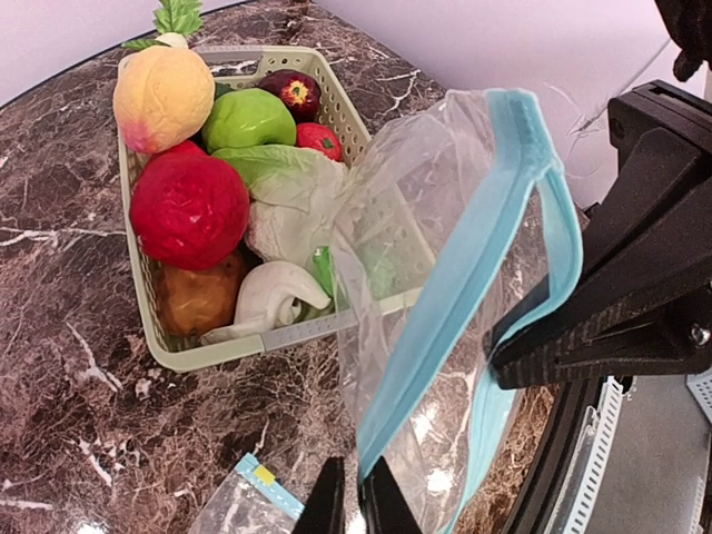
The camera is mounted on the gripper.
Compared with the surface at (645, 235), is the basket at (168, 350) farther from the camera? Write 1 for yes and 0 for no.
1
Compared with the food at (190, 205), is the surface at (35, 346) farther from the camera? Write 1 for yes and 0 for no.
1
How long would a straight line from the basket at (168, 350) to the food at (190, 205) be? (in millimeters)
About 87 mm apart.
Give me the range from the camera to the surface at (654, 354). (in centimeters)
The camera is 8.3 cm from the surface at (654, 354).
